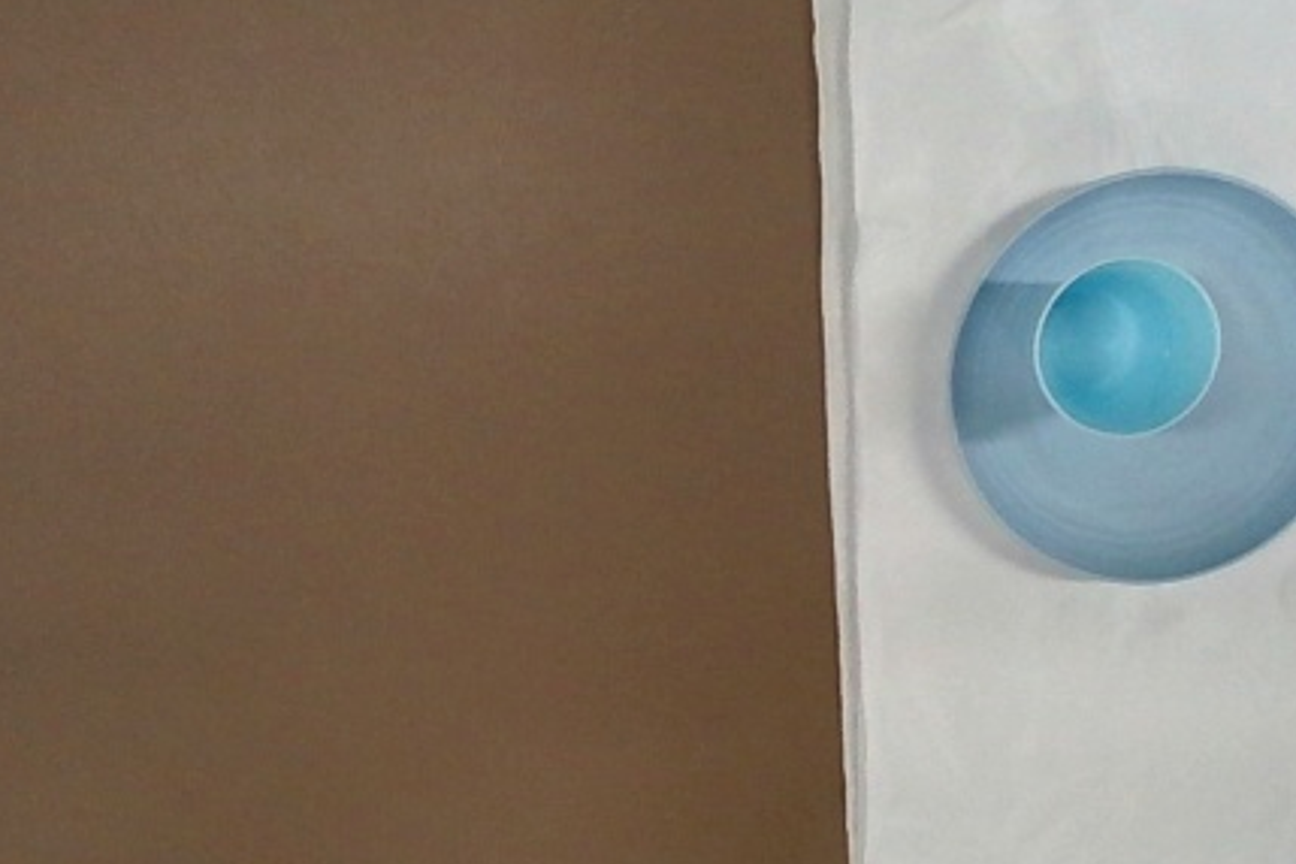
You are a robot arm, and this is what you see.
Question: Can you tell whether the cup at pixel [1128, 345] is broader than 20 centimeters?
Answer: no

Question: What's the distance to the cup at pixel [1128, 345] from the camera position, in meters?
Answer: 0.569 meters

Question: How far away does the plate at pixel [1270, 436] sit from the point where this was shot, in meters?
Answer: 0.575 meters

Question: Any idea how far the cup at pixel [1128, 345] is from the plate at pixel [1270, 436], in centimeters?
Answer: 8.5 centimeters

